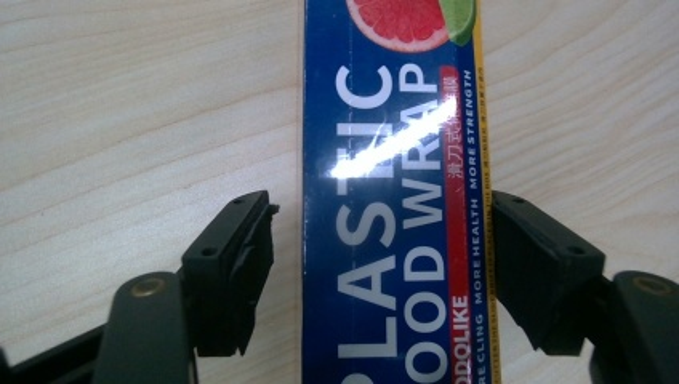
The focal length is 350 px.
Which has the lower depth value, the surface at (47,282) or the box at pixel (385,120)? box at pixel (385,120)
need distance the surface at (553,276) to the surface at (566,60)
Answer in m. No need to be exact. 0.14
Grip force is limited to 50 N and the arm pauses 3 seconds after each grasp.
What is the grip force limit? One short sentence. The grip force limit is 50 N.
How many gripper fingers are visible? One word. Two
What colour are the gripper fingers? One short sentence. The gripper fingers are black.
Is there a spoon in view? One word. No
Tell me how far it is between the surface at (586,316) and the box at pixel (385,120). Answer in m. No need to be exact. 0.06
